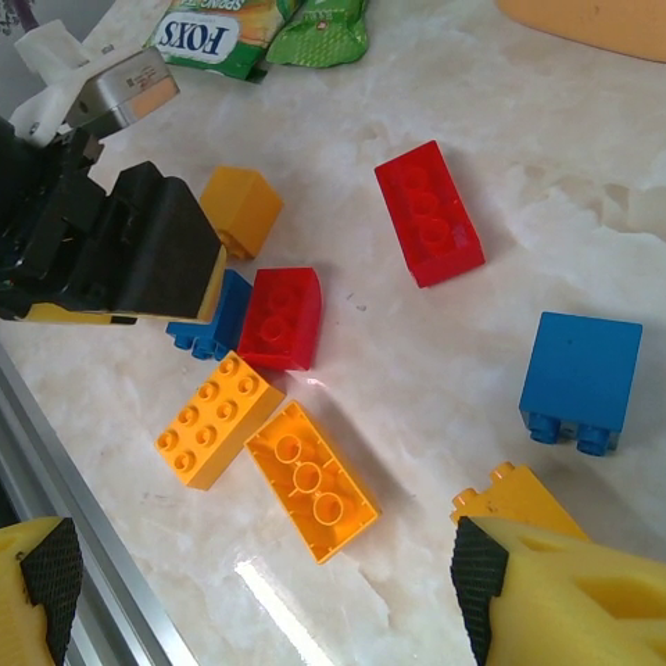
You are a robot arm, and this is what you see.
How far do I need to slide sideways to line up with the metal rail @ (29, 430)? Measure in centimeters. Answer: left by 16.0cm
What is the depth gap between the gripper fingertips and the metal rail @ (29, 430), along the approach direction only? Measure in centimeters. Answer: 23.8cm
